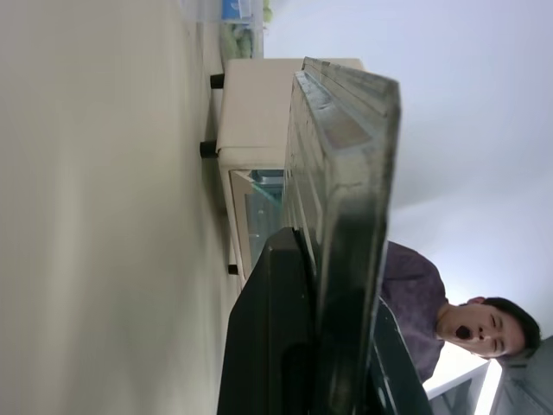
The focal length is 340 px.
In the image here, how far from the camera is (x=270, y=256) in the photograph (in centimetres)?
7.2

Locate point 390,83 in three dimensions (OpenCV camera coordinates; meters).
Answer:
(0.020, -0.022, 0.060)

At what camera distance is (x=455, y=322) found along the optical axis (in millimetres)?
958

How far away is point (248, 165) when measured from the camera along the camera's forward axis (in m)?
0.27

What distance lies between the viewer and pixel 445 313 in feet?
3.20

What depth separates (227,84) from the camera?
1.033 feet

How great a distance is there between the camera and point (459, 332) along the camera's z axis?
3.134ft

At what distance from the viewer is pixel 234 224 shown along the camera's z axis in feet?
0.96

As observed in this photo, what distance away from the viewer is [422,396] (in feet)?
0.21

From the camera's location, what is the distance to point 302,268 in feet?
0.22
